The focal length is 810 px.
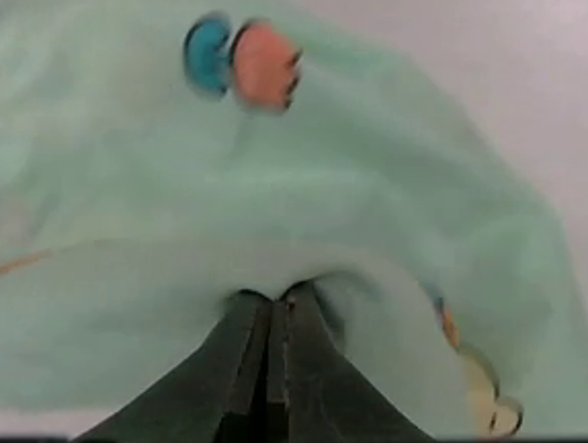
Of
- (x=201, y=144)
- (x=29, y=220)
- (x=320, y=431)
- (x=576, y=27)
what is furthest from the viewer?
(x=29, y=220)

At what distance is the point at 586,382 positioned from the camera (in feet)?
0.913

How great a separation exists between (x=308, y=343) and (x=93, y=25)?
0.244 meters

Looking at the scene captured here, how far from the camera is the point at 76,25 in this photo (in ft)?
1.053

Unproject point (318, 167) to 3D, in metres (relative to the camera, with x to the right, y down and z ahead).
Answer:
(0.009, -0.020, 0.298)

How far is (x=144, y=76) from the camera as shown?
317mm

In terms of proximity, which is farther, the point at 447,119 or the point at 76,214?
the point at 76,214

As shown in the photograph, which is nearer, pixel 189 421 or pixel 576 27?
pixel 189 421

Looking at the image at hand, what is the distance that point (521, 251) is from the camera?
0.915 feet

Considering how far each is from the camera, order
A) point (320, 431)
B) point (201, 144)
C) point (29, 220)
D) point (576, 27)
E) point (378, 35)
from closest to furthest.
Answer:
point (320, 431), point (576, 27), point (378, 35), point (201, 144), point (29, 220)

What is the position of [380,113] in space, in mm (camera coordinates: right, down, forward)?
(31, -38, 287)

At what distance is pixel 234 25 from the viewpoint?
30.5 centimetres

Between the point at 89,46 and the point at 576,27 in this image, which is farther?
the point at 89,46

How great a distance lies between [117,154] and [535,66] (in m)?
0.162

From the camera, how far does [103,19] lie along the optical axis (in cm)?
31.8

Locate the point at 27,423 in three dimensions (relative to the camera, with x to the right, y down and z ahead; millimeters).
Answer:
(-115, 87, 355)

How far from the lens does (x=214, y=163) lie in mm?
311

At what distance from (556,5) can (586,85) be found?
0.096 feet

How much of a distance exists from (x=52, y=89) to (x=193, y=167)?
0.068 meters

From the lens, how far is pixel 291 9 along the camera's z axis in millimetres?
299

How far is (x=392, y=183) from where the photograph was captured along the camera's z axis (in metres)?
0.290

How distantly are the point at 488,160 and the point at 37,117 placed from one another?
0.179 meters

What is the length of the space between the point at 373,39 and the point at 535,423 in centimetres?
14.7
